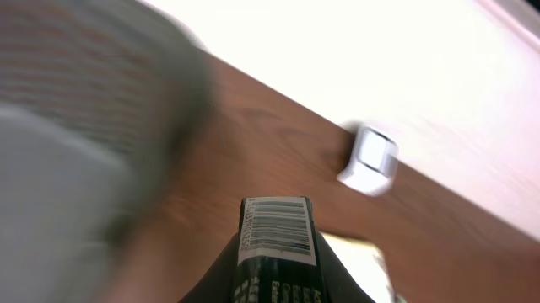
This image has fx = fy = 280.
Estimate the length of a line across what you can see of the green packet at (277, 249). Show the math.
Real size ≈ 2.1 cm
Opposite edges: (239, 249), (317, 249)
Size in the image = 317 - 239 = 78 px
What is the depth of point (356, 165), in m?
0.561
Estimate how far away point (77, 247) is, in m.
0.353
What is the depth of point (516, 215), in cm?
80.4
